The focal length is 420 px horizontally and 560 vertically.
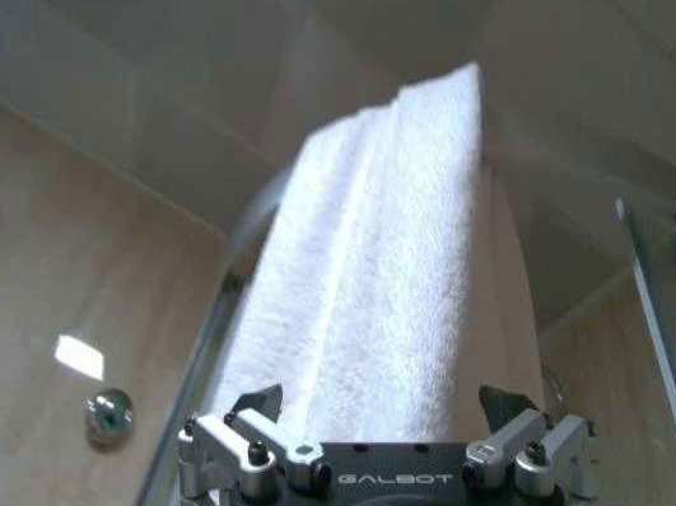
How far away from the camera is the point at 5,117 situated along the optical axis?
109.5 centimetres

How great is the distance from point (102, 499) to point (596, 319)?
1196mm

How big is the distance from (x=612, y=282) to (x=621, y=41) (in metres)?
0.490

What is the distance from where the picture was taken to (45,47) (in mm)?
991

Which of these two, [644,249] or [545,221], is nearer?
[644,249]

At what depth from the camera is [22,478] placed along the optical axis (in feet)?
2.697

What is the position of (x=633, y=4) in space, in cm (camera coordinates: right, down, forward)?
(51.5, -32.5, 69.6)

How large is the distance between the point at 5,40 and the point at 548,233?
1.322 m

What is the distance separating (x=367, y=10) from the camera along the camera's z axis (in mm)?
798

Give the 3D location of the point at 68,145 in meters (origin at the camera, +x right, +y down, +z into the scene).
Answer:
(-0.707, -0.212, 1.132)

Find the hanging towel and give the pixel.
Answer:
(382, 268)

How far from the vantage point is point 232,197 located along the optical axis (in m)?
1.121

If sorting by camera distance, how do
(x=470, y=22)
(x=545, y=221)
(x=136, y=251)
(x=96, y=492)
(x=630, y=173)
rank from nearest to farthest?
1. (x=630, y=173)
2. (x=470, y=22)
3. (x=96, y=492)
4. (x=545, y=221)
5. (x=136, y=251)

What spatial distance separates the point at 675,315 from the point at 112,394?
3.260 ft

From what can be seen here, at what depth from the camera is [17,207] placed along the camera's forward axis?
3.341ft

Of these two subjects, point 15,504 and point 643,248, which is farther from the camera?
point 15,504

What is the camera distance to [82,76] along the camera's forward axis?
3.323 ft

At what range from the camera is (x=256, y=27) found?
2.828 ft
